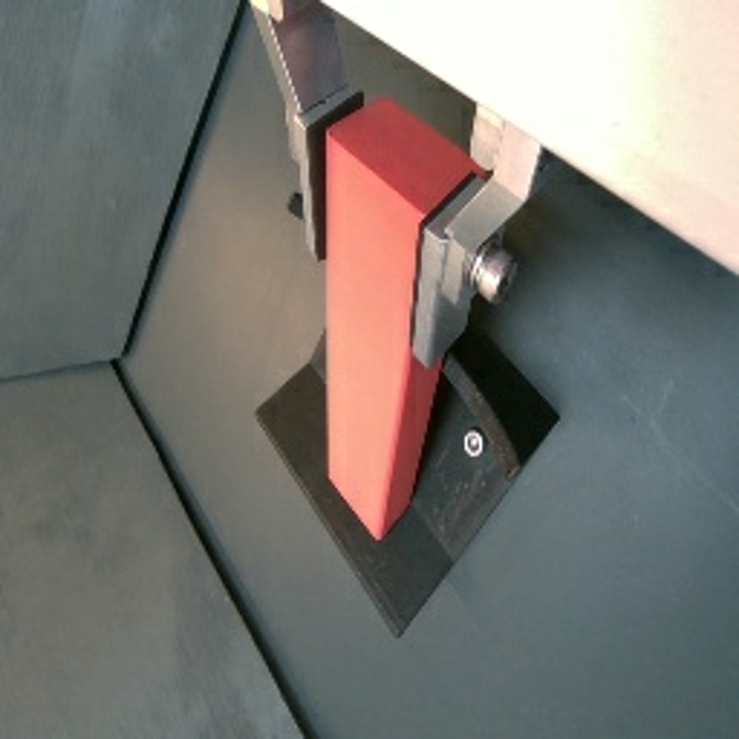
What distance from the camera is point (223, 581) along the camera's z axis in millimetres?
339

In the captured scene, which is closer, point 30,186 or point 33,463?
point 30,186

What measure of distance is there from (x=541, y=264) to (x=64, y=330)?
37.1cm

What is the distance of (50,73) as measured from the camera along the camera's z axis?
0.296 m

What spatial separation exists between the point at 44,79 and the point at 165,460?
0.721 ft

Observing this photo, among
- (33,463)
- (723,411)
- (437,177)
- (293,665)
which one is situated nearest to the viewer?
(437,177)

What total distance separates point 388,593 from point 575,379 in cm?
11.7

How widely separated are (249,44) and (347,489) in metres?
0.223

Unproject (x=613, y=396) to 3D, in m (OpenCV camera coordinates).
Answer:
(0.109, 0.009, 0.194)

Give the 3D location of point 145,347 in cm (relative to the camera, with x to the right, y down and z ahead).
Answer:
(-18.0, -1.3, 37.4)

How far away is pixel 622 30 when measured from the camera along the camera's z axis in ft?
0.203

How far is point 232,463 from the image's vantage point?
0.326 meters

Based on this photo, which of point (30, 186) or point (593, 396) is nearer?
point (593, 396)

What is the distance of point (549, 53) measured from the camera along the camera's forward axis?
0.069 m

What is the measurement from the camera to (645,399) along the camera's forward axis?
0.188m

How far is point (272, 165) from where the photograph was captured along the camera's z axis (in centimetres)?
28.8

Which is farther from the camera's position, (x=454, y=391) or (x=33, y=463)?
(x=33, y=463)

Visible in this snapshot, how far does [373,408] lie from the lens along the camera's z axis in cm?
17.3

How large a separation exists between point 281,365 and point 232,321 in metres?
0.050

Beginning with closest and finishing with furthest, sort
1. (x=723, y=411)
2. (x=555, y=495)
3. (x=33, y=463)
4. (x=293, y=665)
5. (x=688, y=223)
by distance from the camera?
(x=688, y=223)
(x=723, y=411)
(x=555, y=495)
(x=293, y=665)
(x=33, y=463)

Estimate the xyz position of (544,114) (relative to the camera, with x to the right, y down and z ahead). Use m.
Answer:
(0.030, -0.032, 0.074)

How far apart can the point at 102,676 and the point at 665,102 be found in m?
0.377

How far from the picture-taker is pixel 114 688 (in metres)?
0.303
